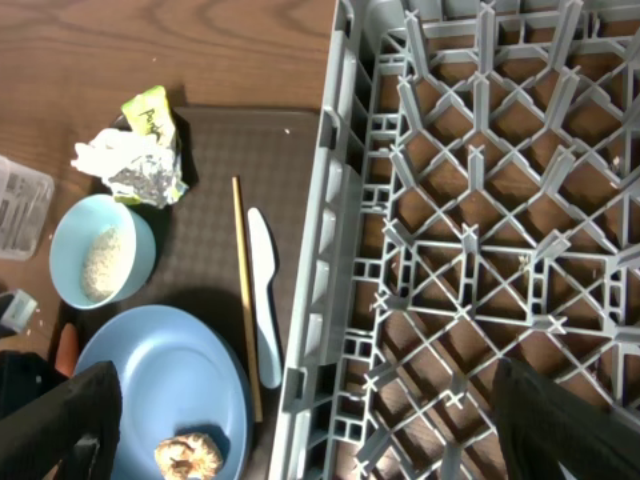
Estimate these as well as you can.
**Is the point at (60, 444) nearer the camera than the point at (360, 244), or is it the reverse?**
the point at (60, 444)

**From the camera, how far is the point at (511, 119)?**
36.5 cm

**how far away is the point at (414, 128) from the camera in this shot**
37.9 cm

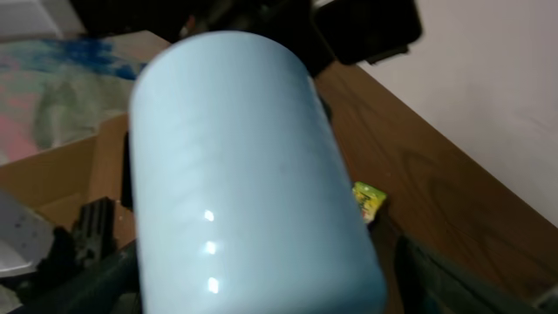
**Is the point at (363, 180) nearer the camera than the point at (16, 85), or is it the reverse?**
the point at (363, 180)

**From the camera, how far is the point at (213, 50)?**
8.7 cm

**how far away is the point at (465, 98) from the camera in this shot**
53.1 cm

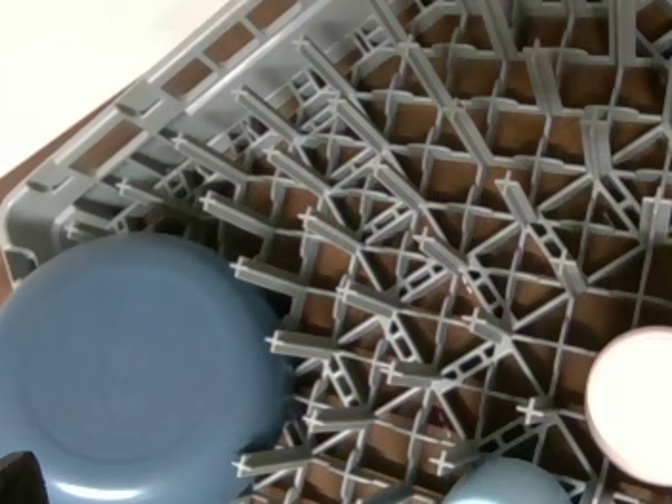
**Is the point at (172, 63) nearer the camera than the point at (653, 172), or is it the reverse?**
the point at (653, 172)

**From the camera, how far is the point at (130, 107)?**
46.1 cm

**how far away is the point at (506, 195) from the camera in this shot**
35.0 cm

